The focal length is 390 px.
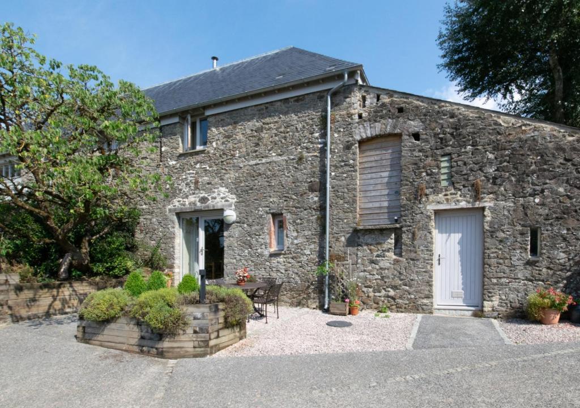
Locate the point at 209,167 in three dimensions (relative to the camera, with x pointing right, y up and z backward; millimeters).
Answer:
(-2245, 1016, -10875)

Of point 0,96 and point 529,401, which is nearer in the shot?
point 529,401

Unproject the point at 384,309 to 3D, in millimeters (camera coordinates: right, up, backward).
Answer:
(1985, -2198, -8180)

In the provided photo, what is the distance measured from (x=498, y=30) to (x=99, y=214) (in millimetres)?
13220

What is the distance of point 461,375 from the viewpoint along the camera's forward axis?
4.36 m

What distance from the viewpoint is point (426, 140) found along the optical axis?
26.8ft

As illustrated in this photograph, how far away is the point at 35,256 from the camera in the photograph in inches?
382

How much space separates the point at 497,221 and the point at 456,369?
3.80m

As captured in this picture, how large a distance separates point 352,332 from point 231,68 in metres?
10.1

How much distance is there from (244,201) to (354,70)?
4.18m

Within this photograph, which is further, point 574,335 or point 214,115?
point 214,115

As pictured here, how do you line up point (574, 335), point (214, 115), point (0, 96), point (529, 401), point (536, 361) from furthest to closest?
point (214, 115)
point (0, 96)
point (574, 335)
point (536, 361)
point (529, 401)

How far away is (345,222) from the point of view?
881 centimetres

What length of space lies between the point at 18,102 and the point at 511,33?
45.3 feet

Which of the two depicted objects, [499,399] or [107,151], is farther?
[107,151]

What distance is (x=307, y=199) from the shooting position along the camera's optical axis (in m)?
9.33

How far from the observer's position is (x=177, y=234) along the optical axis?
37.2ft

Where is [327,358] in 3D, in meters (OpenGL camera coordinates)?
(0.50, -2.06, -5.22)

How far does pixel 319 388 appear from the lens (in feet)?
13.6

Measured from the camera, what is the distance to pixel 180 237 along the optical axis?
11.4 metres

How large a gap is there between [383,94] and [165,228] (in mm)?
7105

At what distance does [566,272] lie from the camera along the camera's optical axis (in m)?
6.86

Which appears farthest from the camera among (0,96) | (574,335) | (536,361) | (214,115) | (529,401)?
(214,115)
